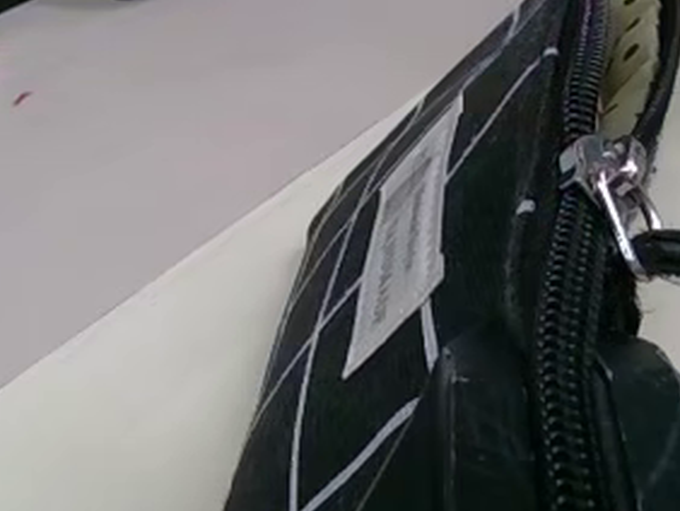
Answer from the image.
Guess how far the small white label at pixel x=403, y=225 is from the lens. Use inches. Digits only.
6.4

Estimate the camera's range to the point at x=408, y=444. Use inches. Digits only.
3.0

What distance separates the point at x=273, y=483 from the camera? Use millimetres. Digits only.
158

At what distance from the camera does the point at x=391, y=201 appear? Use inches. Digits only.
7.0

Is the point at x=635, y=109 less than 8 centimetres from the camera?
No

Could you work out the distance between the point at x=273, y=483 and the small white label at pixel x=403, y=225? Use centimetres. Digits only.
4.8

